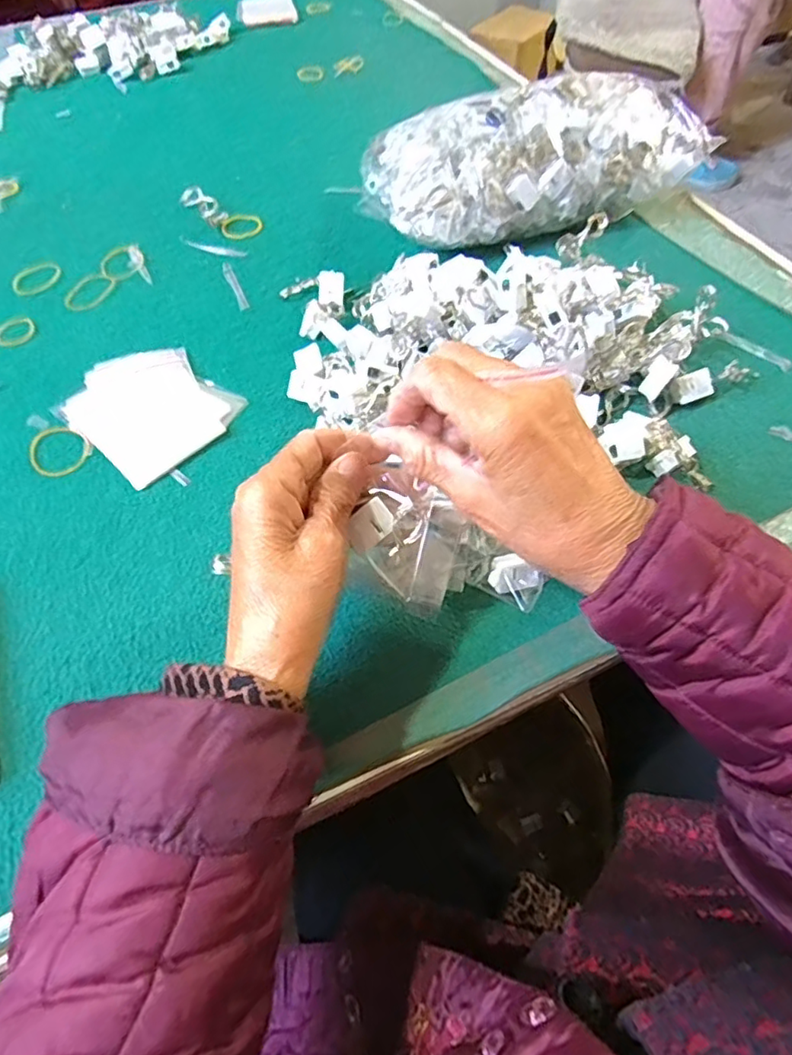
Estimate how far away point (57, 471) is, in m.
0.417
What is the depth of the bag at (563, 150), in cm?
53.0
